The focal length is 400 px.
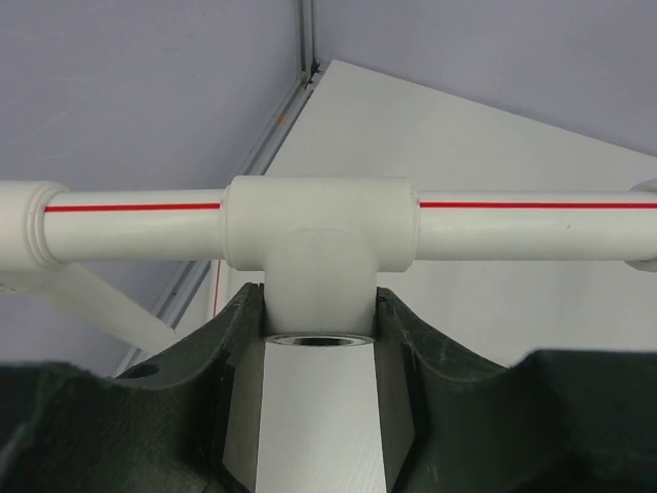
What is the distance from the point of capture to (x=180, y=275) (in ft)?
1.803

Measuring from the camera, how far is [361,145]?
0.631m

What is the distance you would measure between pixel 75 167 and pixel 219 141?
23.1 centimetres

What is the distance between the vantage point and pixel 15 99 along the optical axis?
285 millimetres

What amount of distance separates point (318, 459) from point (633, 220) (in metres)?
0.419

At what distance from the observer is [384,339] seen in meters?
0.120

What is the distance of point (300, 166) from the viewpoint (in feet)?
2.008

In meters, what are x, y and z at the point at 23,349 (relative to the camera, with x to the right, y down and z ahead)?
(-0.285, 0.094, 0.370)

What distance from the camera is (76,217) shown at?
12.4 centimetres

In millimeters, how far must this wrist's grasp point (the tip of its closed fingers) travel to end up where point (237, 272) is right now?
400

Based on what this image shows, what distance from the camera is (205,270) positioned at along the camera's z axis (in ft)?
1.802

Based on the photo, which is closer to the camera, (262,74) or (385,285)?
(385,285)

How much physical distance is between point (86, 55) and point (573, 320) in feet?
1.970

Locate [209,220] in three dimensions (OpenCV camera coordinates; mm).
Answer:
(-36, -9, 121)

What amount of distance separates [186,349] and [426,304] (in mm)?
465

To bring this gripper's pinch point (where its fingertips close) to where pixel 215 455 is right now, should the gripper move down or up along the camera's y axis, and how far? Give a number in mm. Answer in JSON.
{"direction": "down", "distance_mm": 22}

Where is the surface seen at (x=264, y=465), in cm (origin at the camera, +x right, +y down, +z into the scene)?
(-7.2, 23.9, 44.1)

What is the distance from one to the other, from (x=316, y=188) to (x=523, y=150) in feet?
2.020

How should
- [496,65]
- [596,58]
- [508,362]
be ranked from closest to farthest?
[508,362] < [596,58] < [496,65]

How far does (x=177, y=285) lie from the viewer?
1.778 ft

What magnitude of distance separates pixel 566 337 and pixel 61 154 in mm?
585

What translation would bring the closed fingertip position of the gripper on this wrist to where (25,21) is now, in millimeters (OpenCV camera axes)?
(-203, -173, 122)

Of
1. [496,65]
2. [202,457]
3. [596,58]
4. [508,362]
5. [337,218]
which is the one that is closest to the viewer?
[202,457]

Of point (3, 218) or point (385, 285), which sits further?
point (385, 285)

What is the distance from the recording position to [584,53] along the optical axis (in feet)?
1.789

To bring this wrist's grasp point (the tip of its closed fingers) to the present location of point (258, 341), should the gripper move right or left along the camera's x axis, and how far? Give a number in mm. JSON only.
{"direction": "left", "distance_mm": 19}

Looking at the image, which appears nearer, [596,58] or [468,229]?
[468,229]
